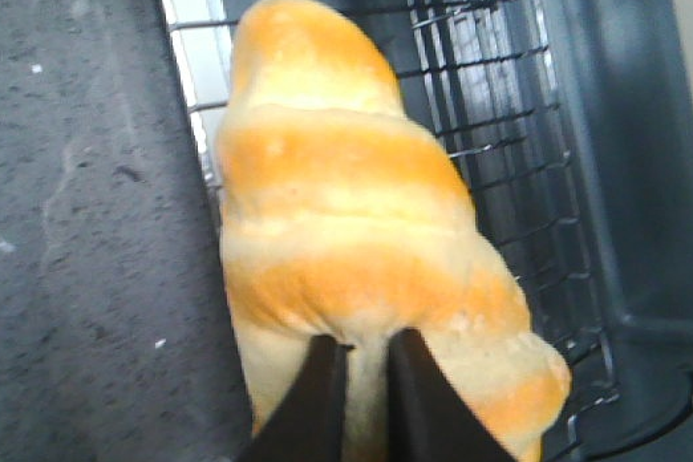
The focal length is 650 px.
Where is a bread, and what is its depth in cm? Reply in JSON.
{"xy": [348, 234], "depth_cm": 11.5}
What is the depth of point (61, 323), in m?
0.227
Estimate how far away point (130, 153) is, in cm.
24.9
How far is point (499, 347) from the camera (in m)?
0.128
